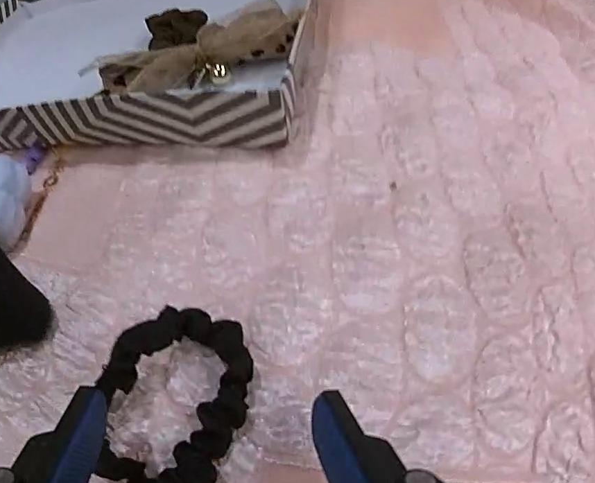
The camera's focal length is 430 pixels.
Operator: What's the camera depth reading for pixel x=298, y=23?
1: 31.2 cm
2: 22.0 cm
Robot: 2
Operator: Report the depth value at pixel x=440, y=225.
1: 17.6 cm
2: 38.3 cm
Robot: 1
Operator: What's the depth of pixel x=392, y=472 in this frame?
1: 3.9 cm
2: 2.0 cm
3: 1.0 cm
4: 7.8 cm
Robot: 4
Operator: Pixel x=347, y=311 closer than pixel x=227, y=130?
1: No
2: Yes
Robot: 2
